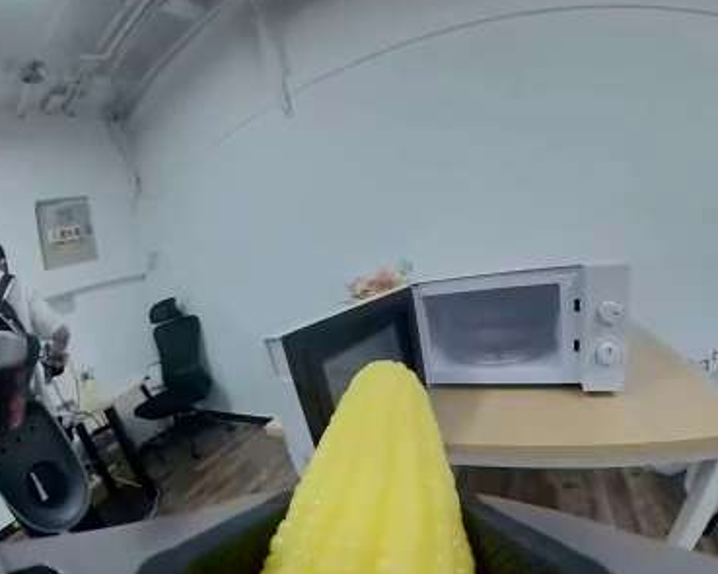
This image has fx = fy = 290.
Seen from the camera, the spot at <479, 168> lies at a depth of 1.3 m.
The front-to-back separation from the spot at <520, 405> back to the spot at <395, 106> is 0.9 m.
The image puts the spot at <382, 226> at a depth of 1.5 m.
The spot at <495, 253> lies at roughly 1.3 m from the camera.
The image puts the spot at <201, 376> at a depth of 2.0 m.
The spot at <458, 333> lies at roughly 0.7 m from the camera.
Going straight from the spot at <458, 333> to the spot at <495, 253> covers 0.8 m.
